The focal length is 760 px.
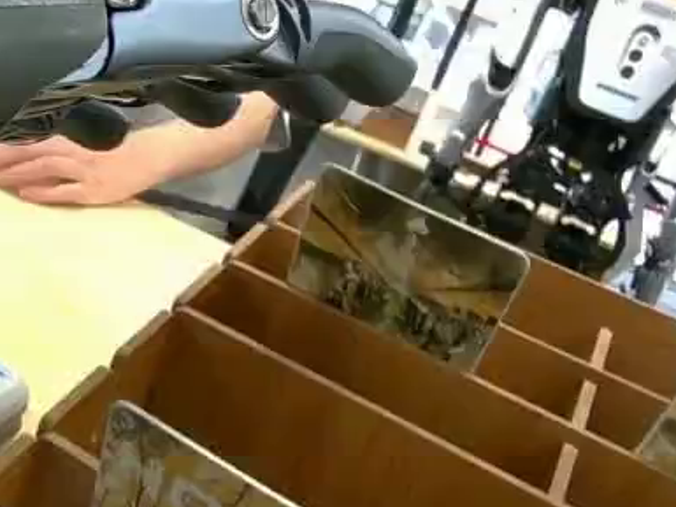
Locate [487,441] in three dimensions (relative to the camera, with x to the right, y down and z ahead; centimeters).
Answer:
(3.1, 4.0, 16.3)

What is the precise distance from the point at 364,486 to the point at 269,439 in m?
0.021

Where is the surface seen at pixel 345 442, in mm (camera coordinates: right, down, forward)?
(1, 38, 151)

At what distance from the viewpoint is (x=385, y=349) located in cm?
16.7

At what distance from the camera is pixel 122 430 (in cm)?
9.7

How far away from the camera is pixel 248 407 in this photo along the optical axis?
0.156m

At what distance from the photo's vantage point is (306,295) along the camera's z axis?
171 millimetres

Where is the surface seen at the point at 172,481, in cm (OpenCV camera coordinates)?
(-2.2, 3.1, 9.7)

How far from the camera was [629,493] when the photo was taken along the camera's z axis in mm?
155

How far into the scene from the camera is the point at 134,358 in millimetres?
146

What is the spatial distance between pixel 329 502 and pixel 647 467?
0.062m

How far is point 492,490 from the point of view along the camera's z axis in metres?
0.143

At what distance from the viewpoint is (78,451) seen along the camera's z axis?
0.411 feet

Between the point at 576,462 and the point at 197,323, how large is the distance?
0.268 feet

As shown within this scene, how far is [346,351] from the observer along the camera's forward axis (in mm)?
169

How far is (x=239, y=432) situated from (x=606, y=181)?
1585 millimetres
